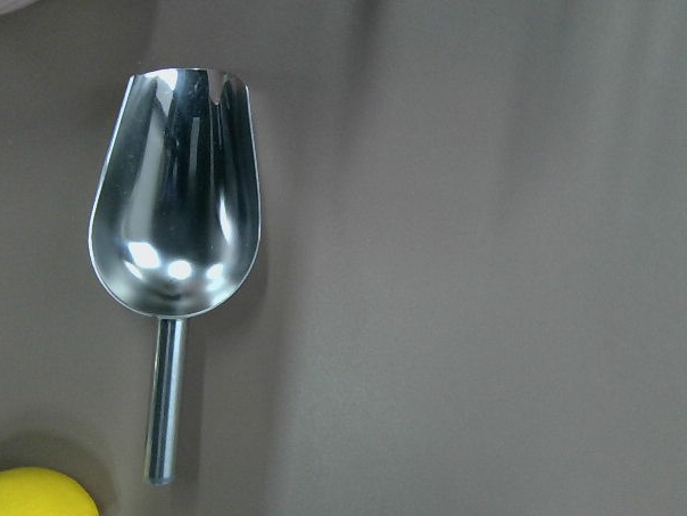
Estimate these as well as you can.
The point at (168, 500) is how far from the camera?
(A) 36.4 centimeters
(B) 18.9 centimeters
(A)
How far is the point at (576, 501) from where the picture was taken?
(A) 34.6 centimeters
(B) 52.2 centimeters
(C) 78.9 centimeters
(A)
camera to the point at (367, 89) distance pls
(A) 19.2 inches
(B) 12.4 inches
(B)
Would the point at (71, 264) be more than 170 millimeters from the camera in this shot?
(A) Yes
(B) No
(A)
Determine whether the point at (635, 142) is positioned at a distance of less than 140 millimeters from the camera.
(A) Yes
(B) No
(B)
